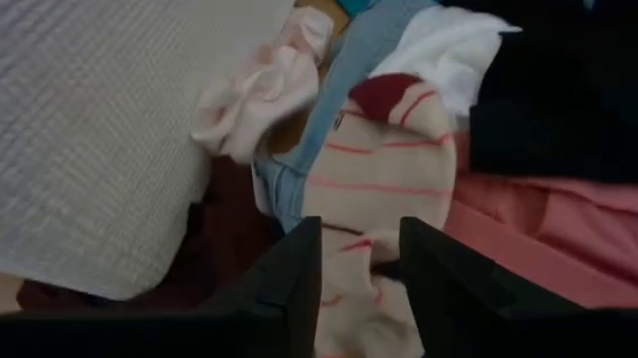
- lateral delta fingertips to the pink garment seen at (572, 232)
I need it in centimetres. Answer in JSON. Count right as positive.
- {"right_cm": 7}
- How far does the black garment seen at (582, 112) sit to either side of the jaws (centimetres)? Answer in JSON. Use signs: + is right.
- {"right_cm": 9}
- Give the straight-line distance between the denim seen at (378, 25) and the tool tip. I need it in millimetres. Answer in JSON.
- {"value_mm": 184}
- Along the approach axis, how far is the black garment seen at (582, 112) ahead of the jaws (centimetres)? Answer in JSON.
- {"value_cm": 5}
